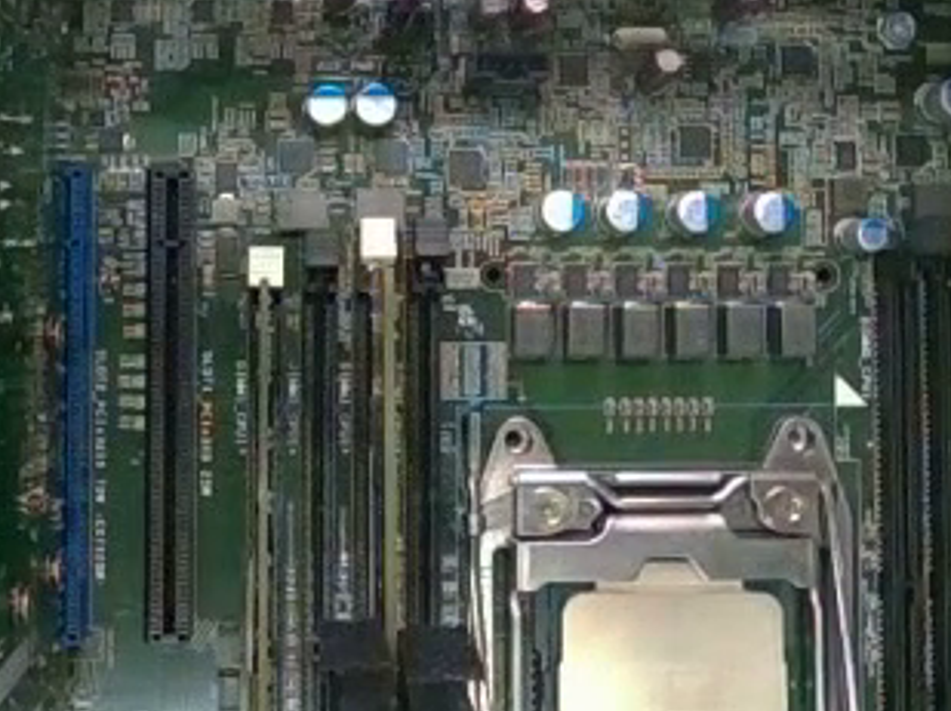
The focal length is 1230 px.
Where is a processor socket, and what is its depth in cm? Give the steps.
Location: (666, 666)
Endpoints: (558, 684), (789, 684)
Size in pixels = 789 − 558 = 231 px
Actual size ≈ 4.4 cm
Depth = focal length × actual size ÷ size in pixels = 1230 × 4.4 ÷ 231 = 23.4 cm
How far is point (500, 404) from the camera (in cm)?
24.0
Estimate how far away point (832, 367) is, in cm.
24.1
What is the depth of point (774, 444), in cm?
23.9
